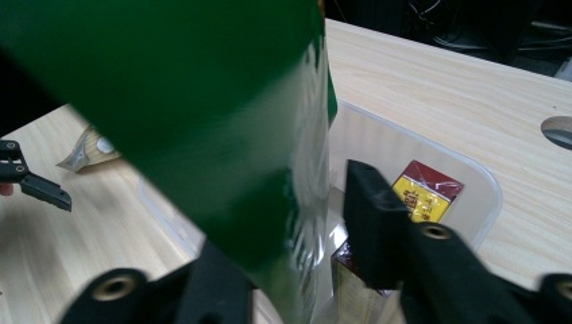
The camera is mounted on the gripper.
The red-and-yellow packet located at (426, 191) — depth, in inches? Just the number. 4.6
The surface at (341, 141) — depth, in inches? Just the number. 9.3
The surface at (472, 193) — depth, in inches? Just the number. 6.5
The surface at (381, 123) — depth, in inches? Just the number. 7.9
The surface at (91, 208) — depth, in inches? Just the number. 12.0
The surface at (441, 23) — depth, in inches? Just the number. 54.3
